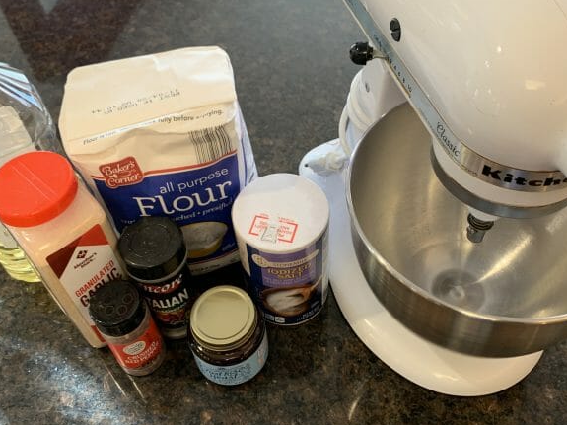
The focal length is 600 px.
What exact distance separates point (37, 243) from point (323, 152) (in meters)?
0.38

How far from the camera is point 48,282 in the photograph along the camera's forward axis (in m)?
0.55

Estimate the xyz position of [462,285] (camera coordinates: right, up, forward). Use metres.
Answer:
(0.21, -0.08, 0.70)

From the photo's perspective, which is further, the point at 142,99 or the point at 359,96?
the point at 359,96

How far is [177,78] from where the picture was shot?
590mm

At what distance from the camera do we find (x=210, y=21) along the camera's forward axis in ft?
3.27

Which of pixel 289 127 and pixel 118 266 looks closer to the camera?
pixel 118 266

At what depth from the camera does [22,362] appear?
0.65m

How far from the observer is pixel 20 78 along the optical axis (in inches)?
29.0

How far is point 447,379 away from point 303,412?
0.48 ft

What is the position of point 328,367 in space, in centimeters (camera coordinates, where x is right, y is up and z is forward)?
(5, -16, 63)

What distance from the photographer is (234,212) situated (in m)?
0.58

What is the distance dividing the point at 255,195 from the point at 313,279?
4.1 inches

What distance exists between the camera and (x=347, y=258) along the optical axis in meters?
0.69

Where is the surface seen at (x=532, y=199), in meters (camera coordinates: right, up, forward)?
(0.18, 0.01, 0.44)

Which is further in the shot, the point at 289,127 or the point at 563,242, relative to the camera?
the point at 289,127

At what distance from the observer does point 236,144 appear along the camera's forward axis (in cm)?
59

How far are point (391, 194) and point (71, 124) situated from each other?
36cm

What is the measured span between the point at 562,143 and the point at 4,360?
0.58 m

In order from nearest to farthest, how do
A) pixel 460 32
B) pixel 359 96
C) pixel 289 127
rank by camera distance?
1. pixel 460 32
2. pixel 359 96
3. pixel 289 127

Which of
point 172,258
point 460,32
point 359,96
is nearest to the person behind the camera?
point 460,32

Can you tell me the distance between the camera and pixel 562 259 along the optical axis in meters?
0.64

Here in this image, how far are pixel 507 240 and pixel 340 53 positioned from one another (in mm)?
409
